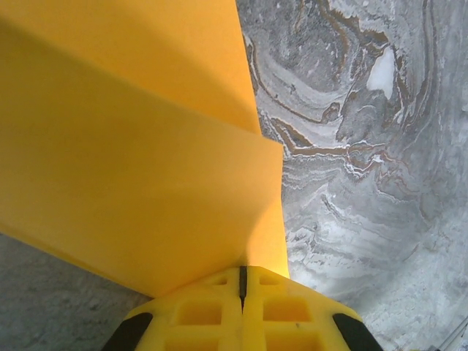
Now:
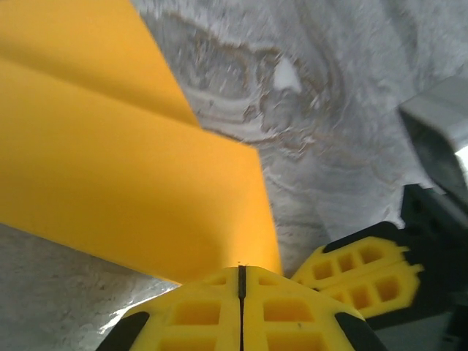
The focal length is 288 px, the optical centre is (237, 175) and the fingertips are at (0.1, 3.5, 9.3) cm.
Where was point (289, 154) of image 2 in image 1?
[353, 172]
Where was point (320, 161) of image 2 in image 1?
[378, 186]
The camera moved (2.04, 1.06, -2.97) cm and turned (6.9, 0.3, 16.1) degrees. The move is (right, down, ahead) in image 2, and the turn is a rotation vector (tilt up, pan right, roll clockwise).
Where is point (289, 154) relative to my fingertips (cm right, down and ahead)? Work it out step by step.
Match in image 1: (353, 172)
Lens distortion: small
With the camera's turn undone = (353, 172) rotated by (-6.9, -0.3, -16.1) degrees = (351, 174)
Shift in x = 351 − 289 = 62 px
Pixels from centre = 351 − 237 = 114 px
Depth = (focal length × move right − pixels from centre × move ahead) / shift = (288 × 2.04 − 114 × (-2.97)) / 62 = (587.52 − (-338.58)) / 62 = 926.1 / 62 = 14.9 cm
Right of the camera = (x − centre x) × depth / focal length = (289 − 237) × 14.9 / 288 = 2.7 cm
Down from the camera = (y − centre y) × depth / focal length = (154 − 175) × 14.9 / 288 = -1.1 cm
From the fingertips = (right, down, depth) − fingertips = (2.7, -1.1, 14.9) − (0.1, 3.5, 9.3) = (2.6, -4.6, 5.6) cm
Would the fingertips close on that exact spot? no
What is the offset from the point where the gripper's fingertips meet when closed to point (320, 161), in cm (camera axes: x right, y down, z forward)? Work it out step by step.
Match in image 1: (378, 186)
Lens distortion: small
With the camera's turn undone = (378, 186) rotated by (-6.9, -0.3, -16.1) degrees = (379, 181)
Shift in x = 379 − 320 = 59 px
Pixels from centre = 379 − 237 = 142 px
Depth = (focal length × move right − pixels from centre × move ahead) / shift = (288 × 2.04 − 142 × (-2.97)) / 59 = (587.52 − (-421.74)) / 59 = 1009.26 / 59 = 17.1 cm
Right of the camera = (x − centre x) × depth / focal length = (320 − 237) × 17.1 / 288 = 4.9 cm
Down from the camera = (y − centre y) × depth / focal length = (161 − 175) × 17.1 / 288 = -0.8 cm
From the fingertips = (right, down, depth) − fingertips = (4.9, -0.8, 17.1) − (0.1, 3.5, 9.3) = (4.8, -4.3, 7.8) cm
Would the fingertips close on that exact spot? no
